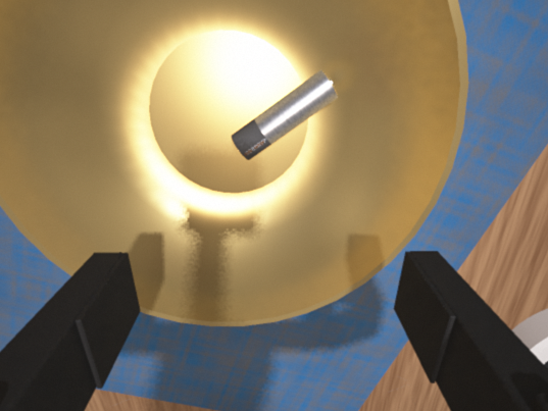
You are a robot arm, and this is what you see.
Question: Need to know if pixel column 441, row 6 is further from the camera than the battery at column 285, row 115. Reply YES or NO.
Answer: NO

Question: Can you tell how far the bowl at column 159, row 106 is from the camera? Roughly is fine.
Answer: ~16 centimetres

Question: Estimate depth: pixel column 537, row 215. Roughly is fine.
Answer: ~20 centimetres

